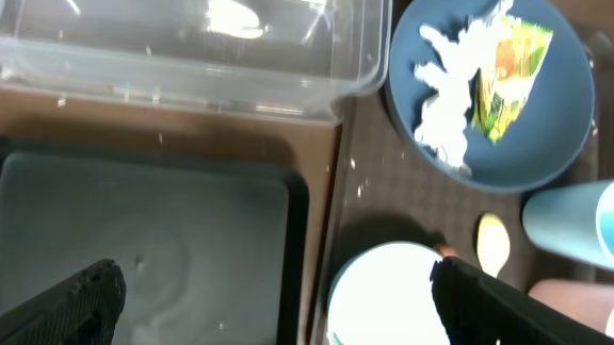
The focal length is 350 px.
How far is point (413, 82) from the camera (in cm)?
34.6
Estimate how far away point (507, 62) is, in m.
0.350
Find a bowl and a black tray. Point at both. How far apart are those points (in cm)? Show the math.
Bowl: at (513, 165), depth ~ 33.1 cm
Black tray: at (53, 207), depth ~ 29.2 cm
Difference in the image plane ~ 41.9 cm
Depth difference = 33.1 - 29.2 = 3.9 cm
Straight-line distance = sqrt(difference in the image plane**2 + depth difference**2) = sqrt(41.9**2 + 3.9**2) = 42.1 cm
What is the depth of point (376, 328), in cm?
30.6
